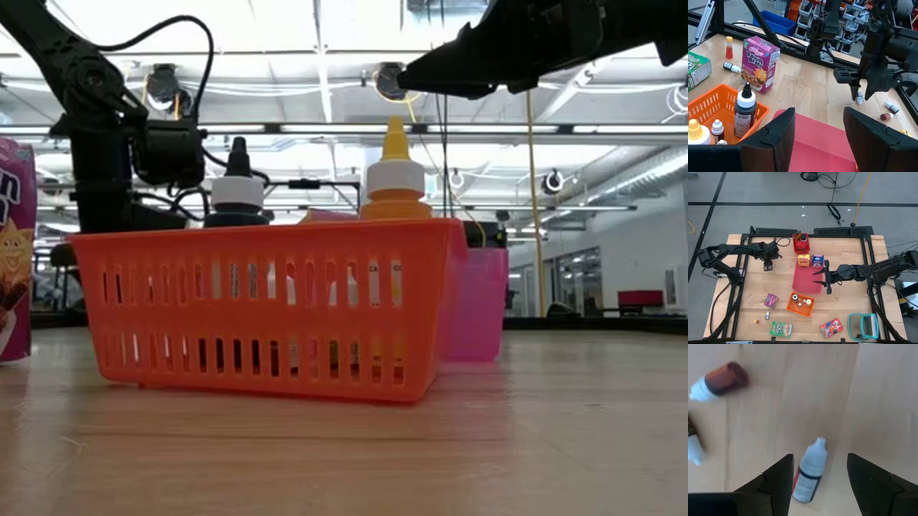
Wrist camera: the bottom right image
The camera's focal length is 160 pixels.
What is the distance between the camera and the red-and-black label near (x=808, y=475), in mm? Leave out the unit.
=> 111
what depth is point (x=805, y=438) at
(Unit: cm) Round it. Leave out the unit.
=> 12
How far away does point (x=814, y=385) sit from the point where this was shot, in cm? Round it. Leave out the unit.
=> 11
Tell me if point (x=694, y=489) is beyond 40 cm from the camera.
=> Nope.
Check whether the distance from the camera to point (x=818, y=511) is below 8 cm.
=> Nope.
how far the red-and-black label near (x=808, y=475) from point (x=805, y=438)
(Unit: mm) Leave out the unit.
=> 28
